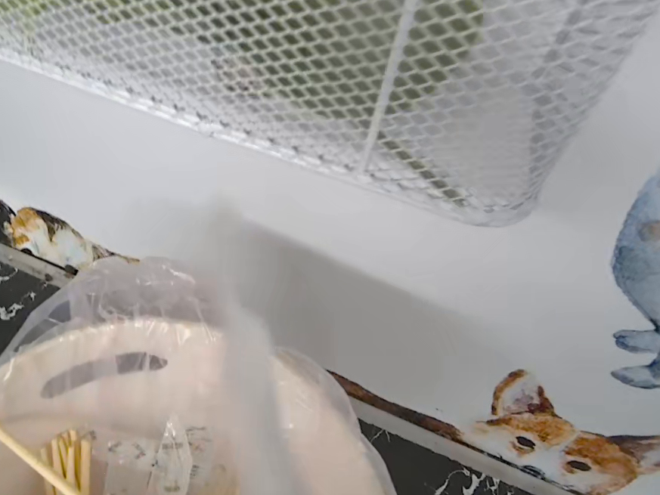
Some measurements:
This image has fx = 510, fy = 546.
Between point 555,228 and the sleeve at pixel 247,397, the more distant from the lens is point 555,228.
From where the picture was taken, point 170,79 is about 199 millimeters away.
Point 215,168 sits 407 millimeters from the camera.
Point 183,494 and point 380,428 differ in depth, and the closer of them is point 183,494.
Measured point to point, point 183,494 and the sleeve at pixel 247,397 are 63 millimeters apart.
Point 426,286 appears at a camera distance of 421 millimeters.
